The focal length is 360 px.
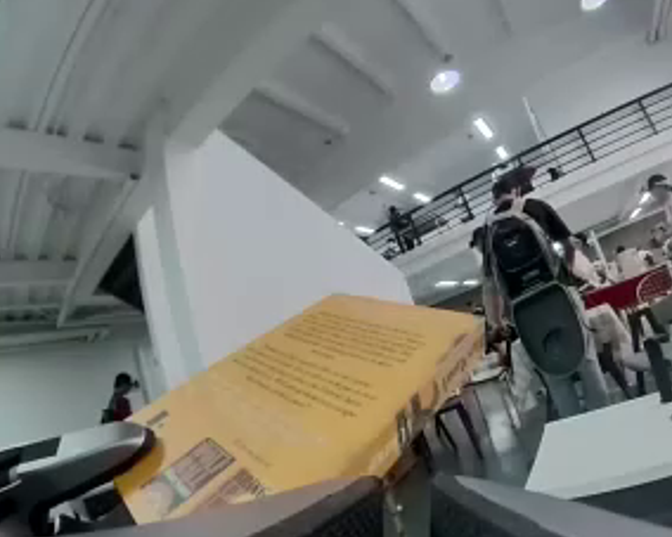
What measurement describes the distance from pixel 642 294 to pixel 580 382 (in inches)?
40.02

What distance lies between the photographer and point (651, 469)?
458 mm

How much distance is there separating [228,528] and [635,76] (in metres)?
7.34

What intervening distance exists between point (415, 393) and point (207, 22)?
2438mm

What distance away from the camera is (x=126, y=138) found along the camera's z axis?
2.56 m

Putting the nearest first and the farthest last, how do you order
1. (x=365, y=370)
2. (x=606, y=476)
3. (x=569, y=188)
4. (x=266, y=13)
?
(x=365, y=370), (x=606, y=476), (x=266, y=13), (x=569, y=188)

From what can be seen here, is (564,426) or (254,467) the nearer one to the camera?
(254,467)

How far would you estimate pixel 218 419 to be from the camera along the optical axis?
184 mm

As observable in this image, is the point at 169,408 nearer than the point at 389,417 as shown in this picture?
No

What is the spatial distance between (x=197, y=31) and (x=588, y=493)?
2.71 m

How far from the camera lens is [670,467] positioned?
434 mm

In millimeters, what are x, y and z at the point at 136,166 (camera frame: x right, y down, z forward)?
(-1561, -795, 2651)

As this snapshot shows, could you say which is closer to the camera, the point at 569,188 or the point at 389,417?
the point at 389,417

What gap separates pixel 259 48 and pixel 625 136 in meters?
5.83

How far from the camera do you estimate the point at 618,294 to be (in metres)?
2.16

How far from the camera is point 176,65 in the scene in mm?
2124

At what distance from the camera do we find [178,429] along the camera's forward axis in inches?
7.38

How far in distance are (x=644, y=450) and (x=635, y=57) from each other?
22.854 ft

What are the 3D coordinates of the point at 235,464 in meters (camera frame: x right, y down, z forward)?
(-0.049, 0.090, 0.152)

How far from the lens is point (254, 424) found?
6.75 inches

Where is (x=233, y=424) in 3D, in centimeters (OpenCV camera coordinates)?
(-5.6, 8.0, 17.7)

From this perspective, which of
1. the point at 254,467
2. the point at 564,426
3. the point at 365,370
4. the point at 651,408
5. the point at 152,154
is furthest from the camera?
the point at 152,154

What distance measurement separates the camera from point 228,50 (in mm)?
2007
